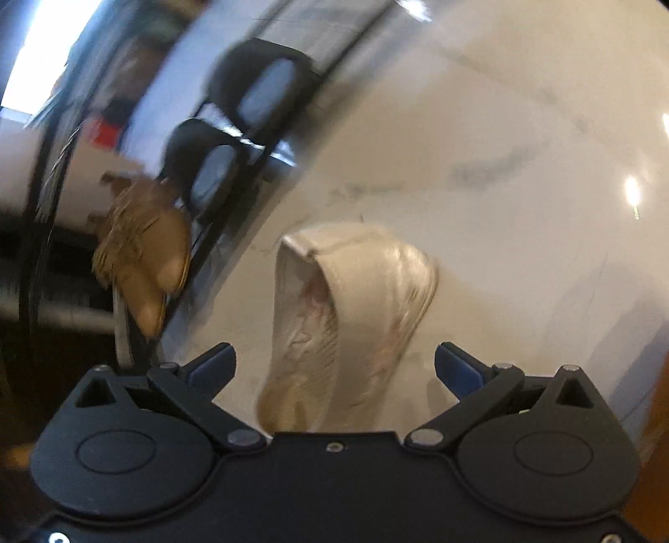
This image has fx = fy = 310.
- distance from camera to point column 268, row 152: 28.7 centimeters
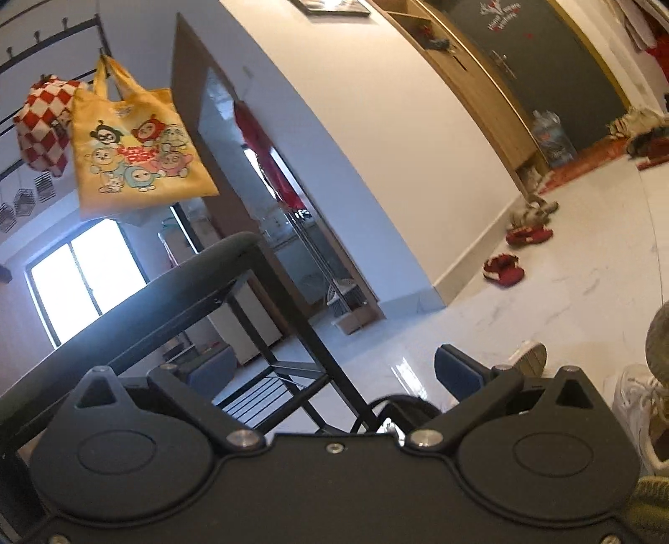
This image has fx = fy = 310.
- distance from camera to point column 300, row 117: 112.4 centimeters
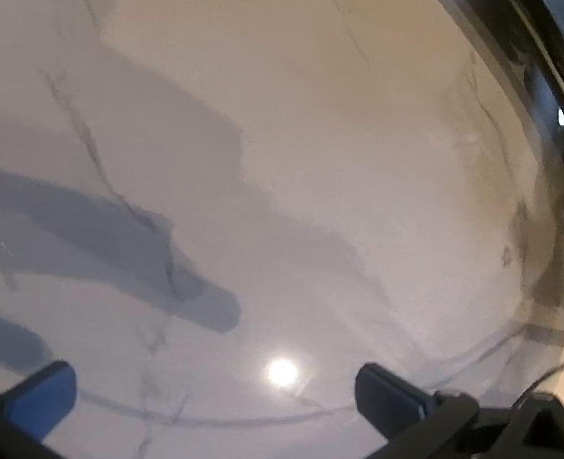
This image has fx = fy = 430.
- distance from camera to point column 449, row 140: 25.0 centimeters
